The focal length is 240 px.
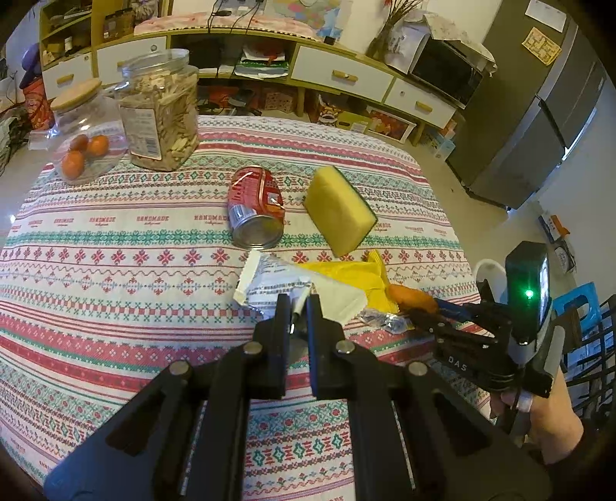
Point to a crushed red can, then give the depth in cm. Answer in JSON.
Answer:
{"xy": [255, 207], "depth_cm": 22.1}

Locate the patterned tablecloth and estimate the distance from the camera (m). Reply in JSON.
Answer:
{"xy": [116, 239], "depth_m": 0.200}

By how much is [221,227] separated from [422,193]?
366 mm

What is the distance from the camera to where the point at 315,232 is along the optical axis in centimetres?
27.4

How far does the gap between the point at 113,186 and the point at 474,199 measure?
165.6 centimetres

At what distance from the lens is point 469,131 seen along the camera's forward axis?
1.067 meters

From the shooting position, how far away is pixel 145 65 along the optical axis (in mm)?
166

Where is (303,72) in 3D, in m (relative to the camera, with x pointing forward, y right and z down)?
(0.825, 0.027, -0.728)

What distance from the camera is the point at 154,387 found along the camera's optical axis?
51mm

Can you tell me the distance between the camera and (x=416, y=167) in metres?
0.456

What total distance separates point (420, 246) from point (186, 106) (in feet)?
1.197

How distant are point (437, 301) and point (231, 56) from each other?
1.151 metres

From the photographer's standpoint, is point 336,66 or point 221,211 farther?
point 336,66

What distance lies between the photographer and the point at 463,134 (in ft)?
3.660

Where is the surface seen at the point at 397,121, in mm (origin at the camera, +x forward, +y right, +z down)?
(1117, 557, -672)

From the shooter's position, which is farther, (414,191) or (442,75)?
(442,75)

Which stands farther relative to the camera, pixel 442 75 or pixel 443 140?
pixel 443 140

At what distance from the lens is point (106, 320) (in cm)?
15.6

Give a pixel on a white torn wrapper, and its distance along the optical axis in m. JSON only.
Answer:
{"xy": [284, 285], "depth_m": 0.149}

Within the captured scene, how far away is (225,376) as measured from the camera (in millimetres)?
61

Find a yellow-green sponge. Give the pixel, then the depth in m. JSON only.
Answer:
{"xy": [341, 210], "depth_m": 0.232}
